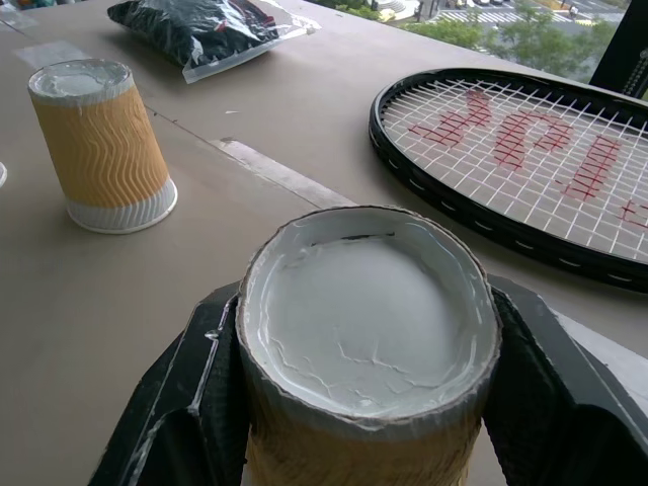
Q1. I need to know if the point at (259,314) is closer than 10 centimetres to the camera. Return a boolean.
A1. True

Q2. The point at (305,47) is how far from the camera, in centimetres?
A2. 48.4 centimetres.

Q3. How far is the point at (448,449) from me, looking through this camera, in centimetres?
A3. Estimated at 6.6 centimetres.

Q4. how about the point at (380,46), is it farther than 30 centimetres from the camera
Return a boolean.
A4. True

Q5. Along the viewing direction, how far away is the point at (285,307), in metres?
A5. Roughly 0.076 metres from the viewpoint.

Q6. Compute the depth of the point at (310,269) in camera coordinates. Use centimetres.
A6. 8.1 centimetres, roughly.

